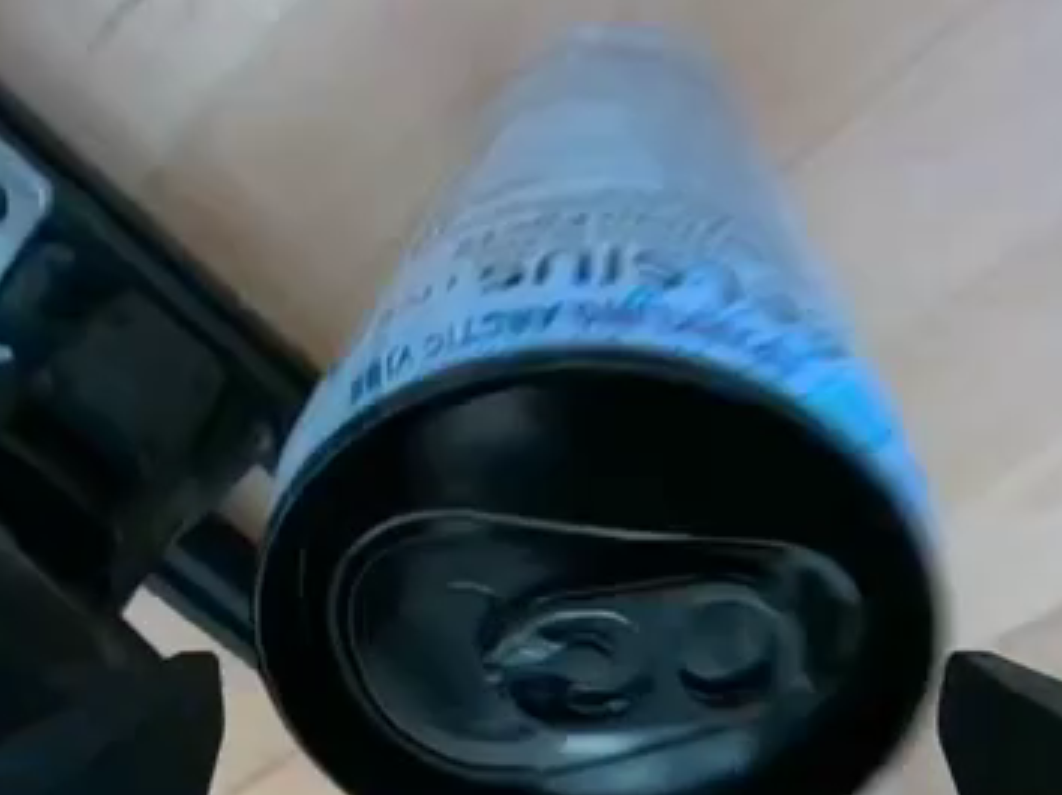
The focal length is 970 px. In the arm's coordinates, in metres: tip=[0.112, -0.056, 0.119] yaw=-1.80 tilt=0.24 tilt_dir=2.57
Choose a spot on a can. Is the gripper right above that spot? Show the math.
Can: at (601, 607)
Where the gripper would land: (569, 692)
Offset right in the picture ≈ 0.001 m
Offset up in the picture ≈ 0.026 m
Picture right, in the arm's axes = (cos(yaw), sin(yaw)) = (cos(-1.80), sin(-1.80)) = (-0.227, -0.974)
Picture up, in the arm's axes = (-sin(yaw), cos(yaw)) = (0.974, -0.227)
Move = offset right × picture right + offset up × picture up = 0.001 × (-0.227, -0.974) + 0.026 × (0.974, -0.227) = (0.025, -0.007) m
New position = tip + move = (0.112, -0.056) + (0.025, -0.007) = (0.137, -0.063) m
Distance to move = √(0.025² + (-0.007)²) = 0.026 m
Lined up (within 0.02 m)? 0.026 ≥ 0.02, so no
